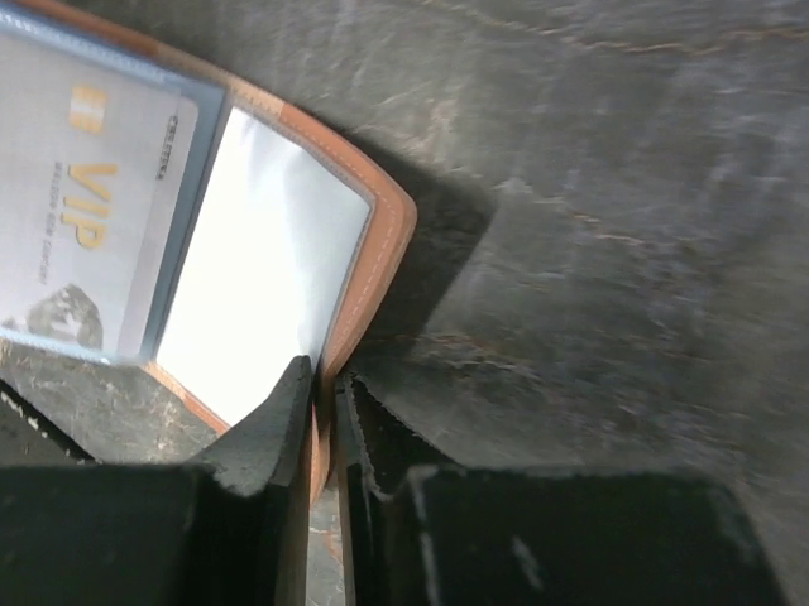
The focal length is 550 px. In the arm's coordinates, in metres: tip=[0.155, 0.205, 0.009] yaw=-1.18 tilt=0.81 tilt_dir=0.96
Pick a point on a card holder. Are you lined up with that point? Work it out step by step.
Card holder: pixel (290, 291)
Where the gripper would land if it went straight down: (334, 359)
Error right in the picture ~ -0.011 m
Error up in the picture ~ 0.020 m
Picture right, in the arm's axes = (cos(yaw), sin(yaw)) = (cos(-1.18), sin(-1.18)) = (0.381, -0.925)
Picture up, in the arm's axes = (-sin(yaw), cos(yaw)) = (0.925, 0.381)
Move = error right * picture right + error up * picture up = -0.011 * (0.381, -0.925) + 0.020 * (0.925, 0.381) = (0.014, 0.018) m
Goal = tip + move = (0.155, 0.205) + (0.014, 0.018) = (0.169, 0.223) m
Length of the move = sqrt(0.014**2 + 0.018**2) = 0.023 m
Lined up (within 0.02 m)? 0.023 >= 0.02, so no
